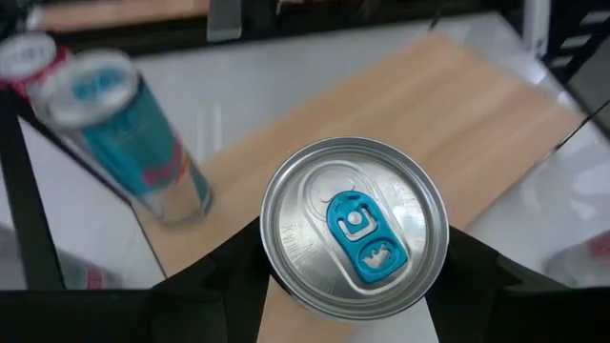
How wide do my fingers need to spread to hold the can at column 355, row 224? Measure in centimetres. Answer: 5.1 cm
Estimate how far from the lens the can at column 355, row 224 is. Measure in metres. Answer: 0.086 m
